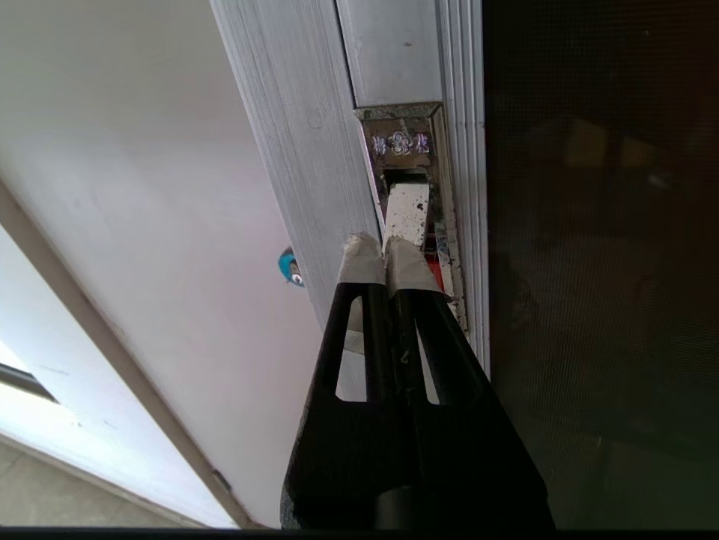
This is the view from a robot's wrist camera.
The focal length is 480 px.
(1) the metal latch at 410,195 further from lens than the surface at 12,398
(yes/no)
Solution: no
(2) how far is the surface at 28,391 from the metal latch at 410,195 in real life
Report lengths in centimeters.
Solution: 161.4 cm
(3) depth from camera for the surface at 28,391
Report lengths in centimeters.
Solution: 137.2 cm
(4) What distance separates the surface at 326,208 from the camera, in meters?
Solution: 0.179 m
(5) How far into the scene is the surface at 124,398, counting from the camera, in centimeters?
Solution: 100.5 cm
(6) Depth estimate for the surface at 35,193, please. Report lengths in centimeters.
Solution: 68.6 cm
